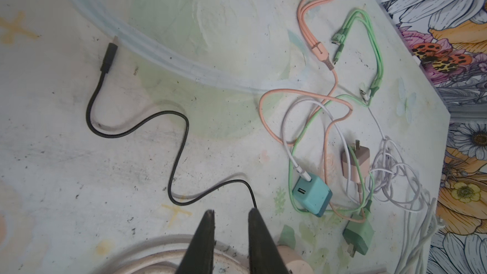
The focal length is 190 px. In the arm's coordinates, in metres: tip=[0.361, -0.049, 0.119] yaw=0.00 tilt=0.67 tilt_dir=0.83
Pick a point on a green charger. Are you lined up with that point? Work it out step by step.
Green charger: pixel (357, 237)
Spot straight below the gripper: (179, 170)
Offset right in the picture ~ 0.291 m
Offset up in the picture ~ -0.140 m
Picture right, in the arm's axes = (cos(yaw), sin(yaw)) = (cos(0.00), sin(0.00)) = (1.000, 0.000)
Picture up, in the arm's axes = (-sin(yaw), cos(yaw)) = (0.000, 1.000)
Move = offset right * picture right + offset up * picture up = 0.291 * (1.000, 0.000) + (-0.140) * (0.000, 1.000) = (0.291, -0.140) m
New position = tip + move = (0.361, -0.049) + (0.291, -0.140) = (0.652, -0.189) m
Distance to move = sqrt(0.291**2 + (-0.140)**2) = 0.323 m
Lined up (within 0.02 m)? 0.323 >= 0.02, so no
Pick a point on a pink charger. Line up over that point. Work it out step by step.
Pink charger: pixel (365, 168)
Spot straight below the gripper: (179, 170)
Offset right in the picture ~ 0.299 m
Offset up in the picture ~ -0.031 m
Picture right, in the arm's axes = (cos(yaw), sin(yaw)) = (cos(0.00), sin(0.00)) = (1.000, 0.000)
Picture up, in the arm's axes = (-sin(yaw), cos(yaw)) = (0.000, 1.000)
Move = offset right * picture right + offset up * picture up = 0.299 * (1.000, 0.000) + (-0.031) * (0.000, 1.000) = (0.299, -0.031) m
New position = tip + move = (0.361, -0.049) + (0.299, -0.031) = (0.660, -0.080) m
Distance to move = sqrt(0.299**2 + (-0.031)**2) = 0.301 m
Lined up before the move (within 0.02 m)? 0.301 >= 0.02, so no
